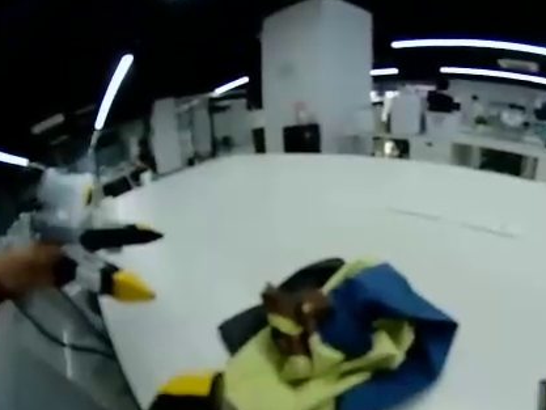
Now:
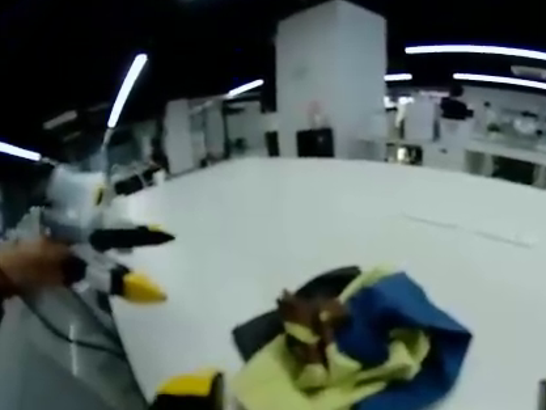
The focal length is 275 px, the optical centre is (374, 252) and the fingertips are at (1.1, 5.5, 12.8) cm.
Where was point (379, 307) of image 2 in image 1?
[361, 298]
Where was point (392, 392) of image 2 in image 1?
[377, 382]
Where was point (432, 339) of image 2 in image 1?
[417, 329]
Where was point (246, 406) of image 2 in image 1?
[232, 400]
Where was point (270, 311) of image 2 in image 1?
[255, 305]
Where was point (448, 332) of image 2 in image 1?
[433, 321]
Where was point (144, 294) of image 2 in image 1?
[133, 292]
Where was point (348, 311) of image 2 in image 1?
[331, 302]
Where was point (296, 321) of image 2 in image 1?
[279, 313]
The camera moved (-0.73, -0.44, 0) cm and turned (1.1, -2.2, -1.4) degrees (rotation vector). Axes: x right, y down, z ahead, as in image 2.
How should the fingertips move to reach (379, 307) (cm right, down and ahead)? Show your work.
Match in image 1: (361, 298)
Lens distortion: small
Corrected for the turn = (361, 298) rotated by (-1.1, 2.2, 1.4) degrees = (370, 303)
Disparity in x = 370 − 379 = -9 px, too small to triangulate
Depth ≈ 25.0 cm
Right of the camera = (x − centre x) × depth / focal length = (379 − 374) × 25.0 / 275 = 0.5 cm
Down from the camera = (y − centre y) × depth / focal length = (307 − 252) × 25.0 / 275 = 5.0 cm
Offset = (right, down, depth) − fingertips = (0.5, 5.0, 25.0) − (1.1, 5.5, 12.8) = (-0.6, -0.5, 12.2) cm
If I closed now, would that point be between the fingertips? no
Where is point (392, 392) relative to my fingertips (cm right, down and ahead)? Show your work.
Match in image 1: (377, 382)
Lens distortion: too large to triangulate
Depth ≈ 20.6 cm
Right of the camera ≈ 1.4 cm
Down from the camera ≈ 11.5 cm
Offset = (right, down, depth) − fingertips = (1.4, 11.5, 20.6) − (1.1, 5.5, 12.8) = (0.3, 6.0, 7.8) cm
If I closed now, would that point be between the fingertips? no
